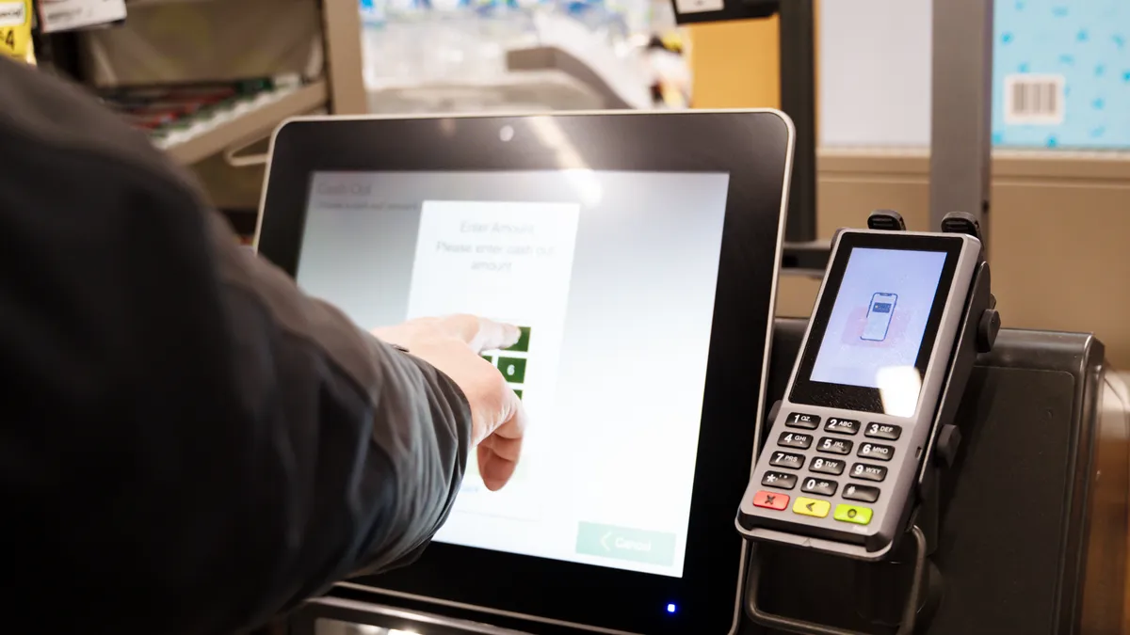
The touchscreen monitor at (572, 347) sits 950 mm from the camera.
The point at (1032, 217) is farther from the camera than the card payment terminal at (863, 394) by 484 mm.
The point at (1045, 448) sits 855 mm from the camera.
In this image, the depth of the point at (233, 350) is roughly 610 mm.
From the lens, the point at (251, 452) is about 614 mm away.
